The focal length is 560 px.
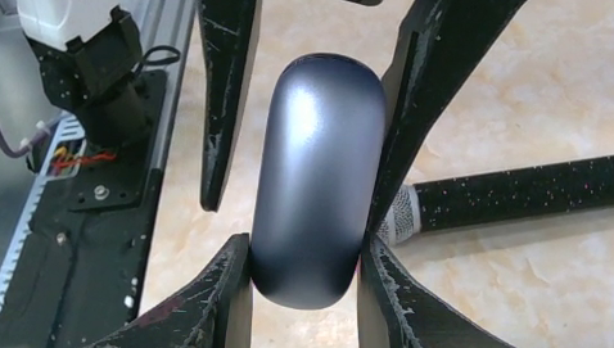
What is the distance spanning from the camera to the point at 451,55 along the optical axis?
0.130 metres

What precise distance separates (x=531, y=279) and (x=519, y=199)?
6.0 cm

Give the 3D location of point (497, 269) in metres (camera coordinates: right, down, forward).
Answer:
(0.145, 0.072, 0.416)

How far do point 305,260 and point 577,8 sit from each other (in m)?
0.611

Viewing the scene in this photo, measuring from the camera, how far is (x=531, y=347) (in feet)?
1.222

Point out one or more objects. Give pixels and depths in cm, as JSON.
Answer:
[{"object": "dark grey charging case", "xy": [320, 167], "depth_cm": 11.9}]

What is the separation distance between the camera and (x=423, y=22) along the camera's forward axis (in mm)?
136

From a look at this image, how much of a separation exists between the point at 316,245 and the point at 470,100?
45.6cm

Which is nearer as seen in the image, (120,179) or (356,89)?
(356,89)

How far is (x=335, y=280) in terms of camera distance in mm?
126

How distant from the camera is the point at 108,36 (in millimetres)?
477

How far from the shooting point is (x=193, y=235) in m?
0.487

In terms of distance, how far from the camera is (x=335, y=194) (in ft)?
0.394

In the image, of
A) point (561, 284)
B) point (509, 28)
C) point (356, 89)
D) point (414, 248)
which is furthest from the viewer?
point (509, 28)

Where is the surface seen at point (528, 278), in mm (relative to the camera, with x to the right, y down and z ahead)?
(165, 77, 407)

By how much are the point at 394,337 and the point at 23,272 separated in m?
0.477

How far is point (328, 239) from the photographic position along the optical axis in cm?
12.1

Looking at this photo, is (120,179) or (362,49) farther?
(362,49)
